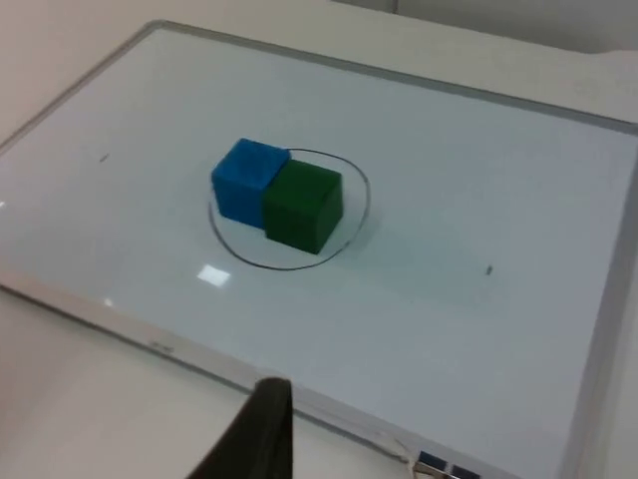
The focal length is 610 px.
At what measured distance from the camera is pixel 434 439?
38.9cm

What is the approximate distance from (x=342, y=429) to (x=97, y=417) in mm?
167

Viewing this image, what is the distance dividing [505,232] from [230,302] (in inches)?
9.11

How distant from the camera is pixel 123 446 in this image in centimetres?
40.3

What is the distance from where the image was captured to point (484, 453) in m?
0.383

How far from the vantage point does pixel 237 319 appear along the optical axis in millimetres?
460

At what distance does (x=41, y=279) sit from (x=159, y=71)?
30.3 cm

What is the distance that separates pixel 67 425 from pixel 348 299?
0.215 meters

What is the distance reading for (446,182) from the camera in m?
0.545

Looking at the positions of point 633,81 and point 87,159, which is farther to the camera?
point 633,81

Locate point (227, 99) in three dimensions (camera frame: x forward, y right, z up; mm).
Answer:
(649, -96, 168)

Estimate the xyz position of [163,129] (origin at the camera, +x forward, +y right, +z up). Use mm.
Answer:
(621, -157, 130)

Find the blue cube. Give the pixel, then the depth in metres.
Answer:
(245,180), 0.484 metres

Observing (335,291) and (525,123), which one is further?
(525,123)

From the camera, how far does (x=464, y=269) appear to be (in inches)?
18.84

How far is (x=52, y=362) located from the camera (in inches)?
17.66

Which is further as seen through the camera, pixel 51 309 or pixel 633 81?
pixel 633 81

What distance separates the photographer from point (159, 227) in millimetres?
530
